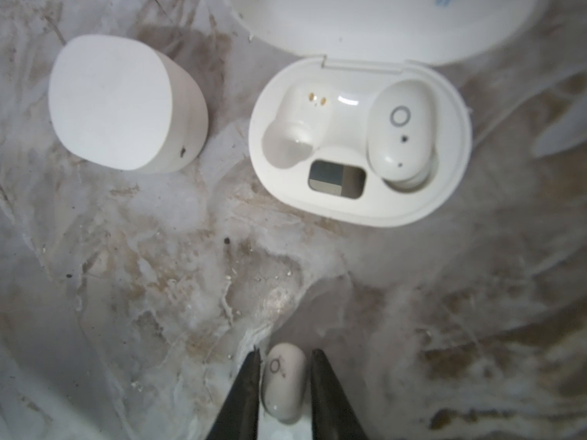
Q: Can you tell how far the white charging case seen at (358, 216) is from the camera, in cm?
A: 7.3 cm
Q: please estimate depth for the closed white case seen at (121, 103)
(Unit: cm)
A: 8.4 cm
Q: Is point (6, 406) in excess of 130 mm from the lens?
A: yes
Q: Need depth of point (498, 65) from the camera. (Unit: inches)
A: 2.9 in
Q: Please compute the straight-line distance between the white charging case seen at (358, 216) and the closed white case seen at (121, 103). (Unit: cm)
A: 8.4 cm
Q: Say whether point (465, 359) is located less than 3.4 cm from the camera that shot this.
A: no
